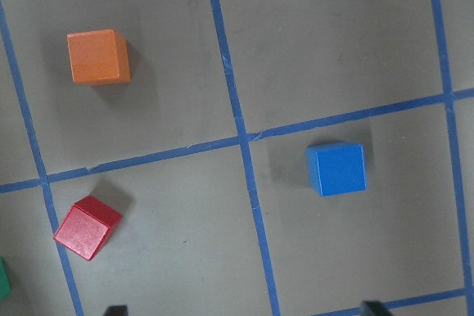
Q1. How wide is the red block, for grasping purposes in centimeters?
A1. 5.2

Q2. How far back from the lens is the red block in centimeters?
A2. 41.6

